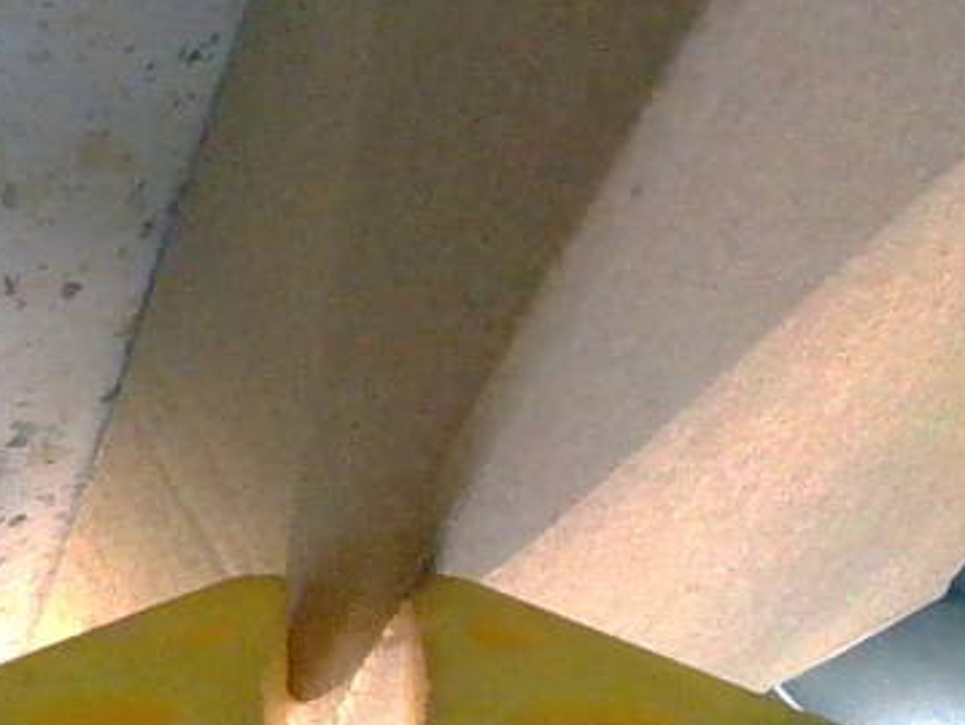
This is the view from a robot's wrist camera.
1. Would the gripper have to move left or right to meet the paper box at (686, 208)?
Right
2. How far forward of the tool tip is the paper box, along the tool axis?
1.0 centimeters
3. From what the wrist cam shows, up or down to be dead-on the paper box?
Up
